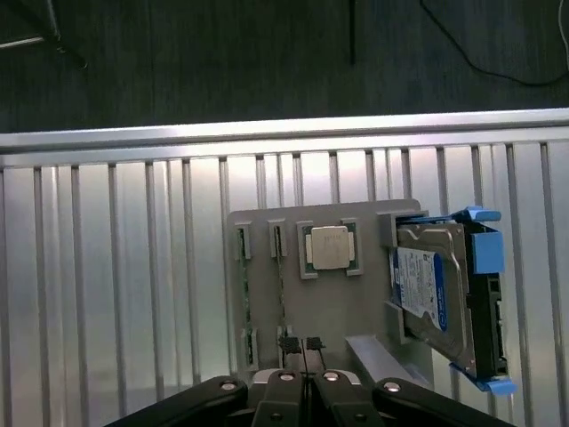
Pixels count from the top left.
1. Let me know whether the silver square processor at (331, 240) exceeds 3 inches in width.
no
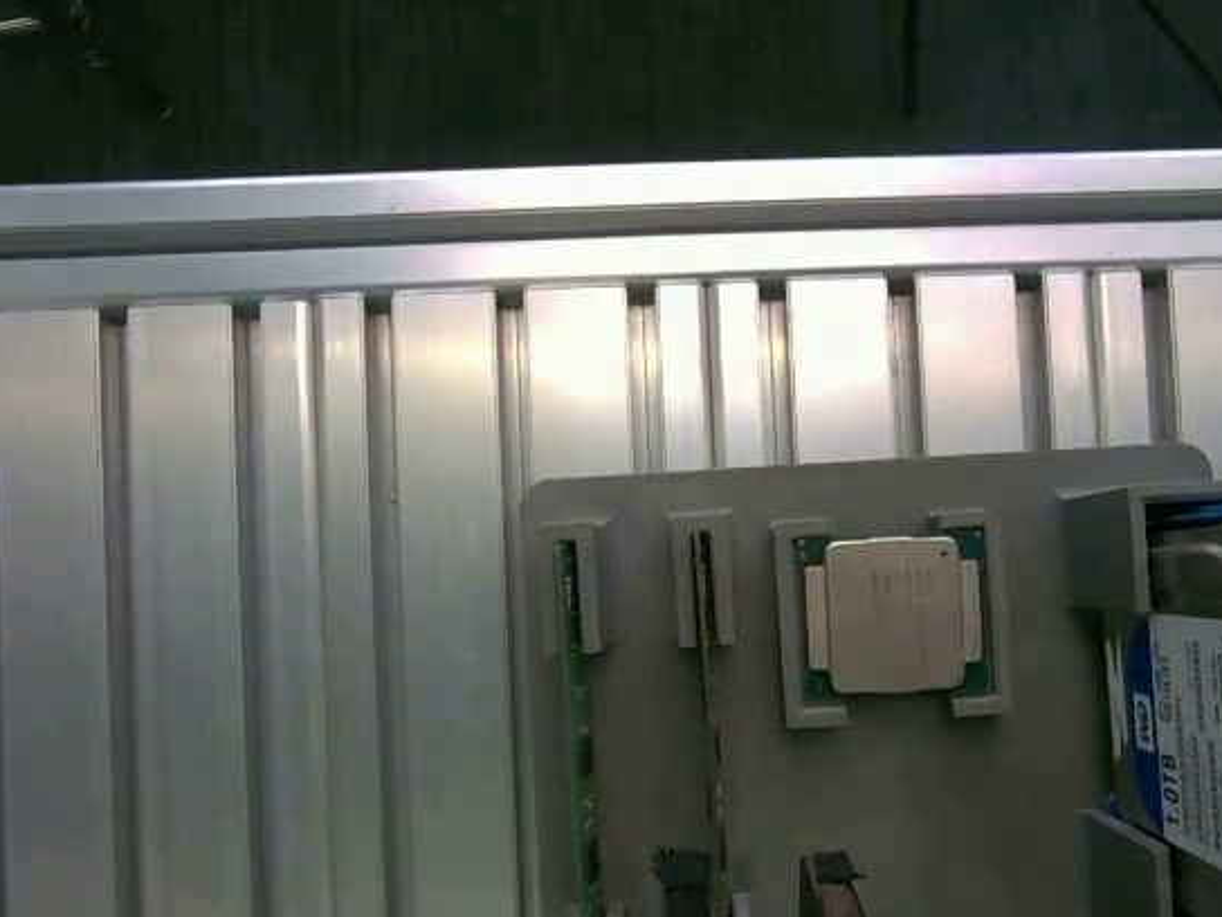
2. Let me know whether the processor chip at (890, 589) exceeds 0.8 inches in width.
yes
